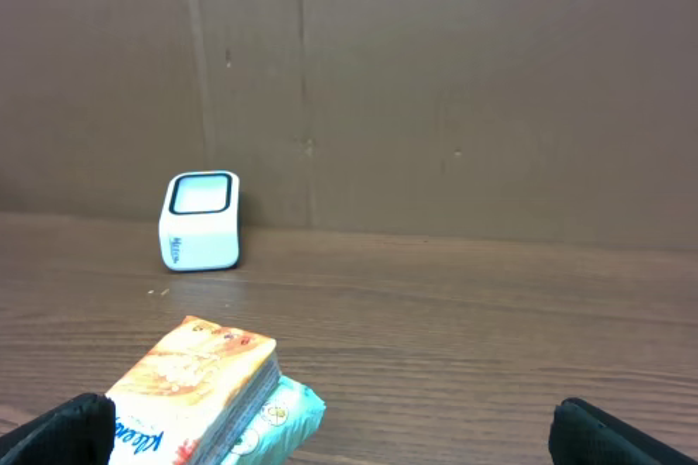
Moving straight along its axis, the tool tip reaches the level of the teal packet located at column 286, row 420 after 3.0 inches.
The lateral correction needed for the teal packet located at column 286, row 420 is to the left.
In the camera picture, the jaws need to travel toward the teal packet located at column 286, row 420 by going down.
